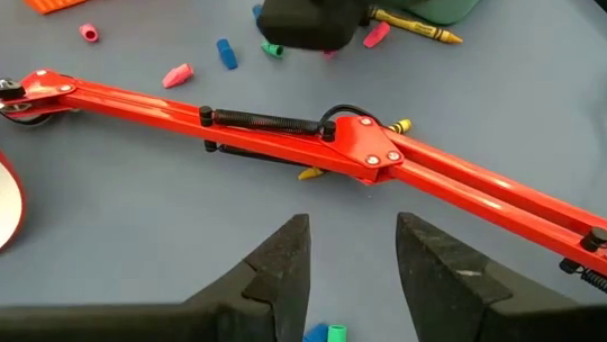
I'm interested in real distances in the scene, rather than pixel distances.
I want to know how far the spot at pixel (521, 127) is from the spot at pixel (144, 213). approx. 279 millimeters
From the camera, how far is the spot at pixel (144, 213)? approx. 242 millimeters
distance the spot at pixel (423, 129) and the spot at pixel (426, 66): approx. 65 millimeters
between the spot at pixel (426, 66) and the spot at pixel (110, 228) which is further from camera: the spot at pixel (426, 66)
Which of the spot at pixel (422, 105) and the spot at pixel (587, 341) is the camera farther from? the spot at pixel (422, 105)
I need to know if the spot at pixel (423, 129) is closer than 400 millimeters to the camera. yes
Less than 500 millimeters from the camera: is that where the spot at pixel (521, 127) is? yes
